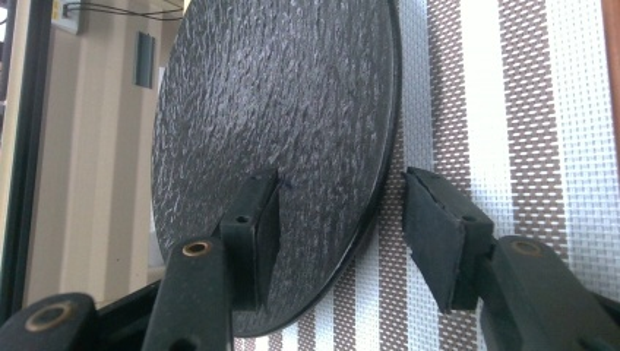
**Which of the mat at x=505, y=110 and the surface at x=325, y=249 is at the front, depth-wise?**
The mat at x=505, y=110

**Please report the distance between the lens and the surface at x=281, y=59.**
About 153 millimeters

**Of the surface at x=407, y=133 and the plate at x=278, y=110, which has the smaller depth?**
The surface at x=407, y=133

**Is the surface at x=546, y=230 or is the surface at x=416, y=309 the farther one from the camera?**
The surface at x=416, y=309

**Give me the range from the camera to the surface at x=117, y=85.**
About 1138 millimeters

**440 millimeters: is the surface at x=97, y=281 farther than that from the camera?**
Yes

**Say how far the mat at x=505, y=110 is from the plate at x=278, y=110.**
About 96 millimeters

